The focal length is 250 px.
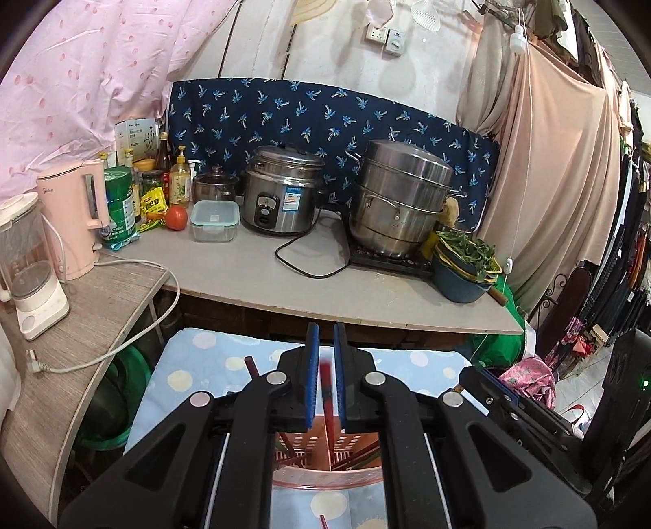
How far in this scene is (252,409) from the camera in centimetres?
6.2

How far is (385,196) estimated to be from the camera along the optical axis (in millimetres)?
642

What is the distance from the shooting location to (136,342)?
20.15 inches

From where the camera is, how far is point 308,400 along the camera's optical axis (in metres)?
0.071

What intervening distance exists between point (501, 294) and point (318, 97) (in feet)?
3.258

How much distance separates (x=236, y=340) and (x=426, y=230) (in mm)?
591

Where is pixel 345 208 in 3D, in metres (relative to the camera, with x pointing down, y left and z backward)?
(-0.241, -0.082, -1.075)

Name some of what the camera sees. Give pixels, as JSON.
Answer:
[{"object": "red chopstick", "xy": [328, 403]}, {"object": "pink slotted holder", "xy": [326, 468]}]

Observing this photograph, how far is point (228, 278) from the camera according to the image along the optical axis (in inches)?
21.62

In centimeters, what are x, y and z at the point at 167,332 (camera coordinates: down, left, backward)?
(19.7, 45.9, -59.8)

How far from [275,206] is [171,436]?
696 mm

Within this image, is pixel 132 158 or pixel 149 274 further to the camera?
pixel 132 158

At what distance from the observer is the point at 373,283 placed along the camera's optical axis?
677 millimetres

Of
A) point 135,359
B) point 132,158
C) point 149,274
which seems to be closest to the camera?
point 149,274

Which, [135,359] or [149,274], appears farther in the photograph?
[135,359]

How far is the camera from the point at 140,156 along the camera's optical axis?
0.696 metres

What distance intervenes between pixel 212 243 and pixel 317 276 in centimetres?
31.2

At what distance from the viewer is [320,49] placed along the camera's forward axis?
0.759 metres
